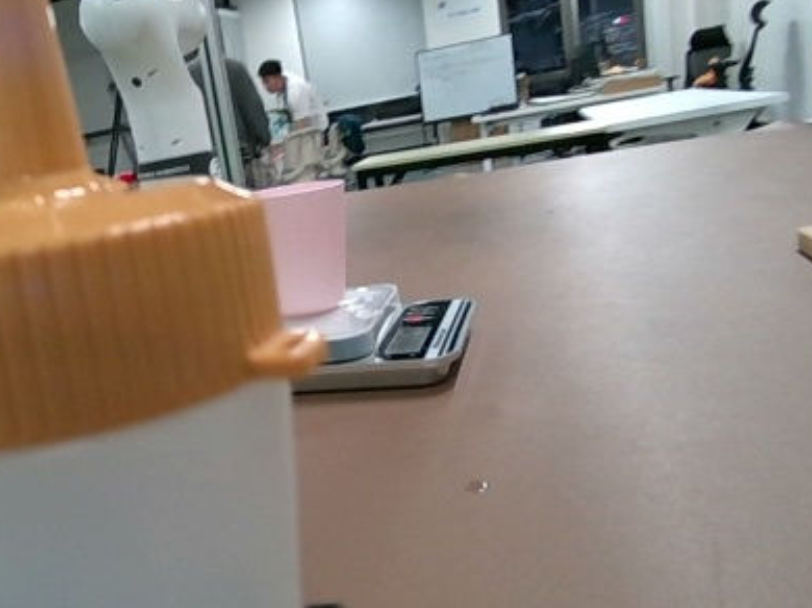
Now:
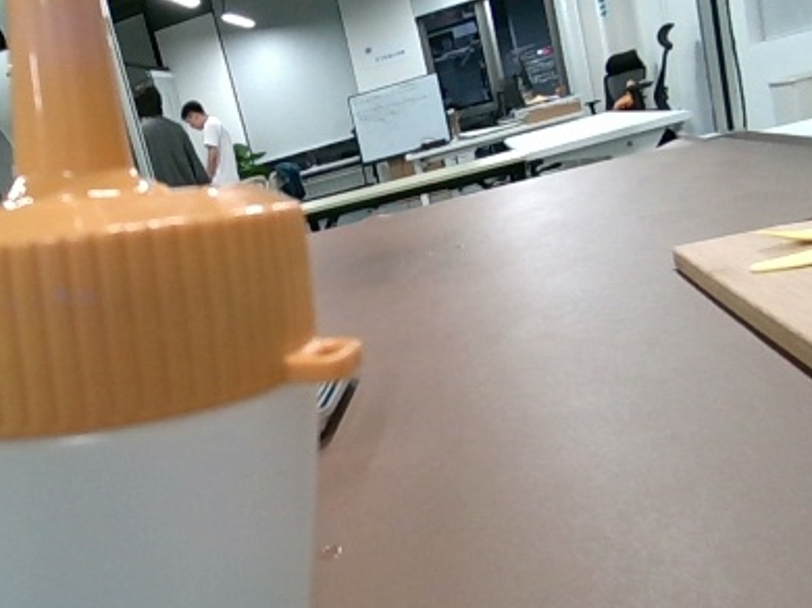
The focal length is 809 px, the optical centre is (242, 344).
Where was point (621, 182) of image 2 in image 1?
[720, 160]
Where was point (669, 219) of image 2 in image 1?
[782, 200]
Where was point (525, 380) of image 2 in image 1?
[653, 343]
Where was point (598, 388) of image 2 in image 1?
[735, 357]
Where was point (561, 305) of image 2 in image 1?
[677, 275]
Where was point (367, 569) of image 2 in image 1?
[524, 503]
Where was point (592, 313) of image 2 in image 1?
[713, 286]
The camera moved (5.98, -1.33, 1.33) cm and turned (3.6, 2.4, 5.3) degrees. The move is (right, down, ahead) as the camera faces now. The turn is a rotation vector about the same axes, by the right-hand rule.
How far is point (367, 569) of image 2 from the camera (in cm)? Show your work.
Same point in image 1: (524, 503)
Lens distortion: small
With the camera's turn undone = (524, 503) rotated by (-3.6, -2.4, -5.3) degrees = (506, 528)
Disparity in x = 506 − 367 = 139 px
Pixels from centre = 506 − 242 = 264 px
Depth = (focal length × move right − pixels from centre × move ahead) / disparity = (809 × 5.98 − 264 × 1.33) / 139 = (4837.82 − 351.12) / 139 = 4486.7 / 139 = 32.3 cm
